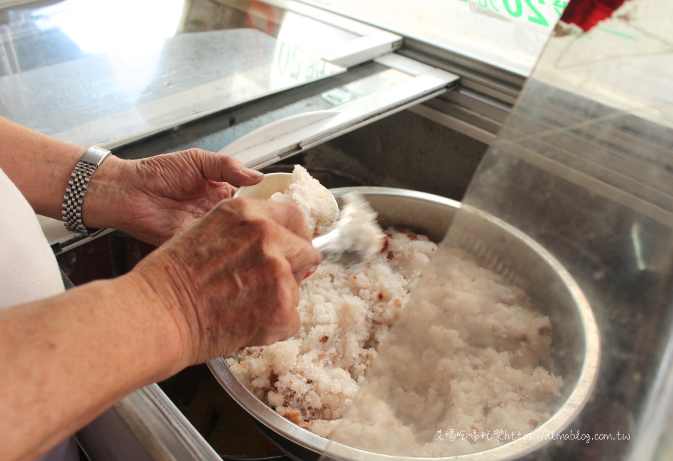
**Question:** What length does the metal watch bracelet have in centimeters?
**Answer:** 6.3 cm.

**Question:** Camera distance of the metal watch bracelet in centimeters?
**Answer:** 38.1 cm.

